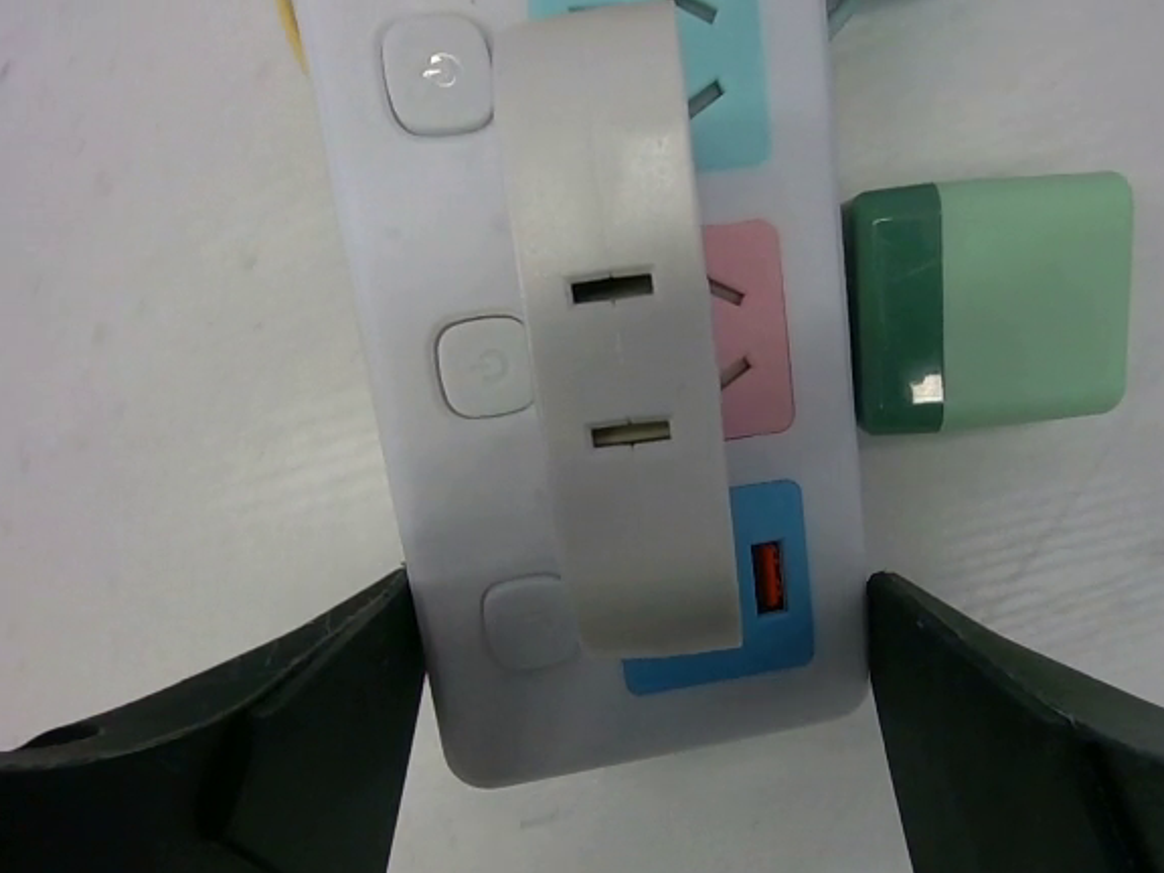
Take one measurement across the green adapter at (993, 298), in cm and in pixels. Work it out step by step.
True span ≈ 4.4 cm
Endpoints: (985, 178), (1002, 425)
Span in the image = √((1002 - 985)² + (425 - 178)²) = 248 px
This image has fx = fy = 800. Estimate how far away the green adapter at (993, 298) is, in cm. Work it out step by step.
Depth = focal length · true span / span in the image = 800 · 4.4 / 248 = 14.2 cm
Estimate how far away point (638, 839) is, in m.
0.19
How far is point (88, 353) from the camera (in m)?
0.19
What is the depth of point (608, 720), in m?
0.14
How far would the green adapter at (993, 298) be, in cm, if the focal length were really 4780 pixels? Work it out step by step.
Depth = focal length · true span / span in the image = 4780 · 4.4 / 248 = 84.8 cm
